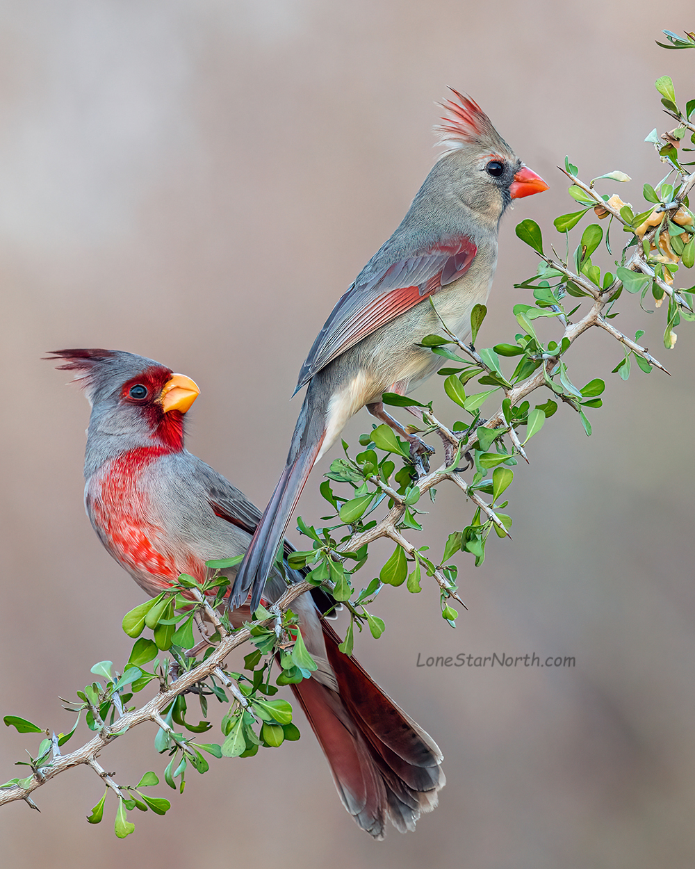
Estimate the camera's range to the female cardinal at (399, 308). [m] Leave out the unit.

0.475

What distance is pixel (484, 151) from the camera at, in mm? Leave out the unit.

525

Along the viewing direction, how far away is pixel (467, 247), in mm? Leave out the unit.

500

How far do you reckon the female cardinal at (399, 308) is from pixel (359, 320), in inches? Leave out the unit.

0.7

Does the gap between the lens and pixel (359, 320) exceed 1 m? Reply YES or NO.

NO

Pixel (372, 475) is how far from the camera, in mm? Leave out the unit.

408

